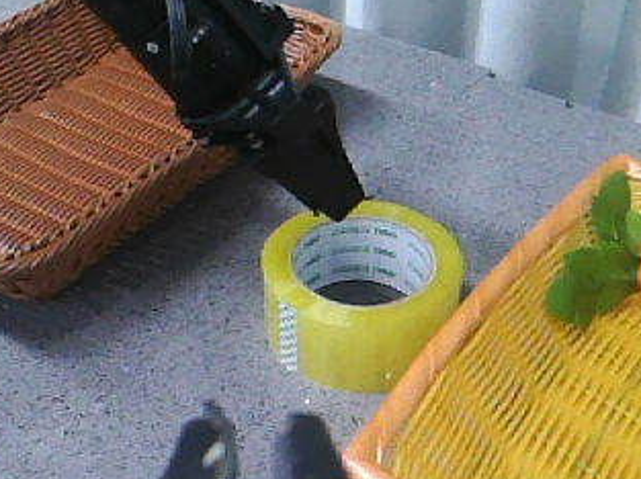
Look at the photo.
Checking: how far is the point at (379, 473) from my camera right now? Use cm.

41.6 centimetres.

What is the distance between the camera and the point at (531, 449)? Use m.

0.497 metres.

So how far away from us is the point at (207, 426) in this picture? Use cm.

11.0 centimetres.

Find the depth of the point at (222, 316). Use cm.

59.2 centimetres.

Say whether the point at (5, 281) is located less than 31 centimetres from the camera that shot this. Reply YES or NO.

NO.

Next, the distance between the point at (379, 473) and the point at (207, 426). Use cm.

31.7 centimetres.

